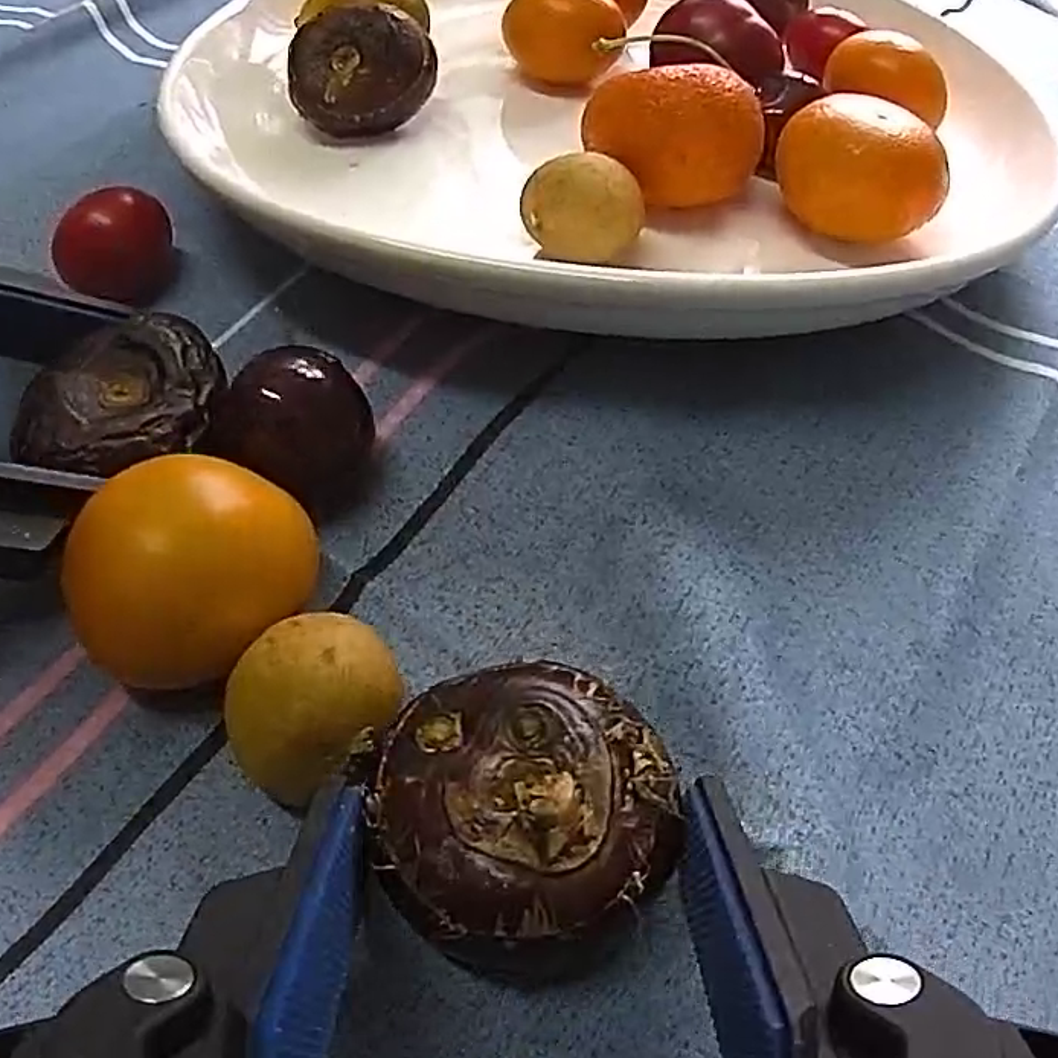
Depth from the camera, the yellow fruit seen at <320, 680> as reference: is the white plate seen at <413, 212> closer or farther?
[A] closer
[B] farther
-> [B]
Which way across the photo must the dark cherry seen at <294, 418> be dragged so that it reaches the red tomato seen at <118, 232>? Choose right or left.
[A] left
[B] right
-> [A]
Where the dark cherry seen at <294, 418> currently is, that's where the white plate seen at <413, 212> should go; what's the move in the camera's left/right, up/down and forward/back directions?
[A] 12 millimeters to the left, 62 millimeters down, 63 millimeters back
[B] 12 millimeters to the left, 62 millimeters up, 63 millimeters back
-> [A]
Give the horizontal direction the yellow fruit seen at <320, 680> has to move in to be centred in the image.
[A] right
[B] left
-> [A]
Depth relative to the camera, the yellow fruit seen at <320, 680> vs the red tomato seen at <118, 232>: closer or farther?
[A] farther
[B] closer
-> [B]
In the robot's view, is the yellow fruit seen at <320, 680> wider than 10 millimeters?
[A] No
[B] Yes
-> [B]
